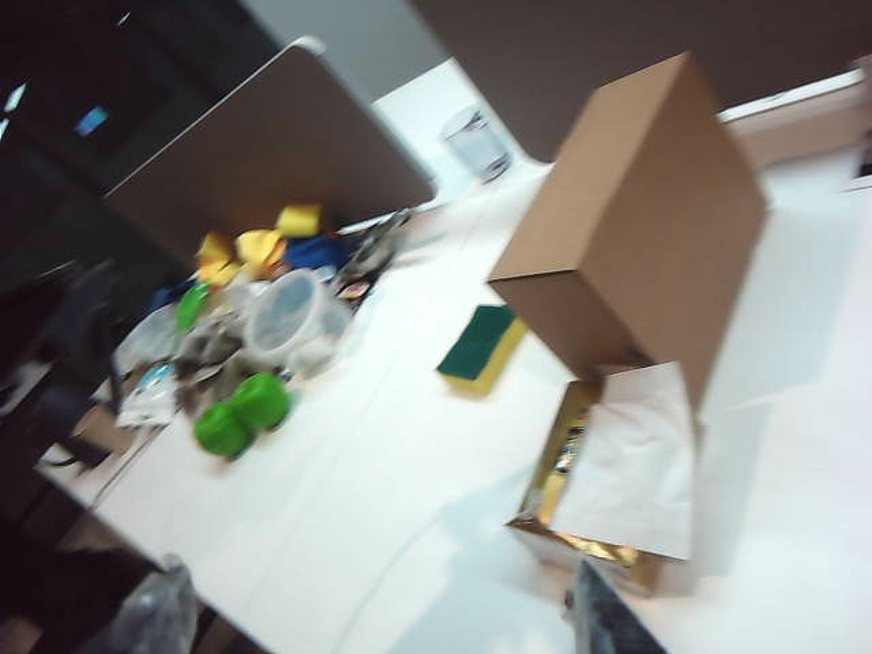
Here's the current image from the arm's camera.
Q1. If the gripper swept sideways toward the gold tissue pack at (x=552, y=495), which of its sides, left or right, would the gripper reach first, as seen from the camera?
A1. Left

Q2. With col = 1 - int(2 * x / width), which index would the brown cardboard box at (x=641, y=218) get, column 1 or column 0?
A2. Column 0

